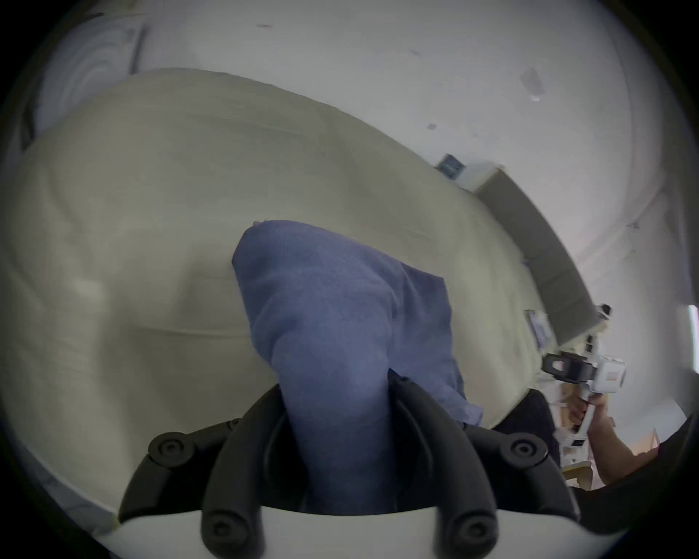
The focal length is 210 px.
distance from the point at (x=217, y=146) to the point at (x=235, y=149) (cm) ... 2.8
closer to camera (the point at (x=301, y=121) vs the point at (x=279, y=149)) ... point at (x=279, y=149)
depth to the point at (x=235, y=149) (cm) ... 23.1
